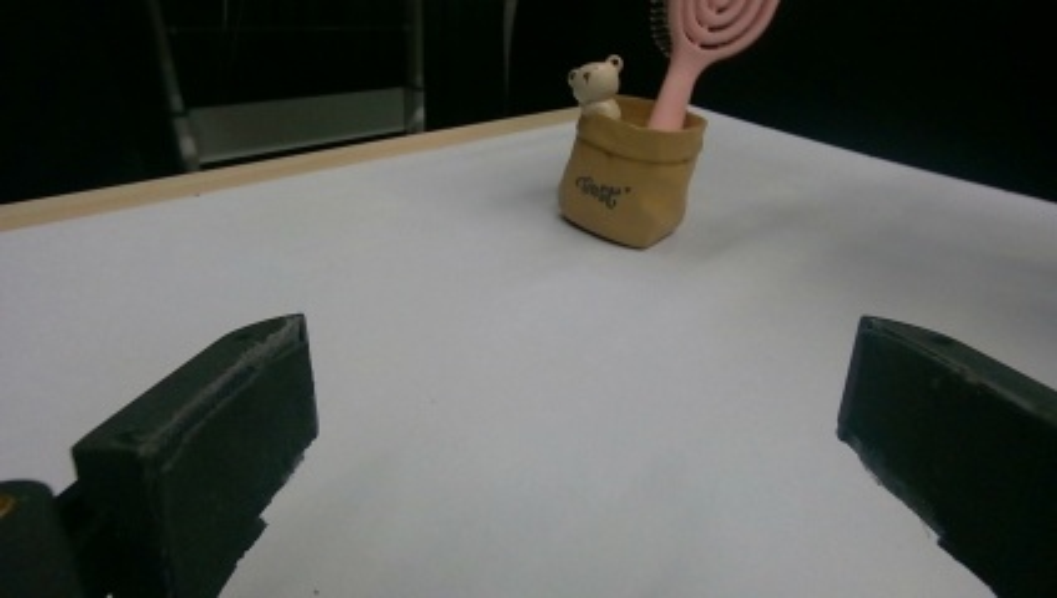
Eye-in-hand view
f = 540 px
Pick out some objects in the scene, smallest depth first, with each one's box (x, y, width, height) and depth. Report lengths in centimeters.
- white bear figurine: [568, 55, 55, 65], 31.6 cm
- brown fabric pouch: [558, 97, 147, 152], 32.3 cm

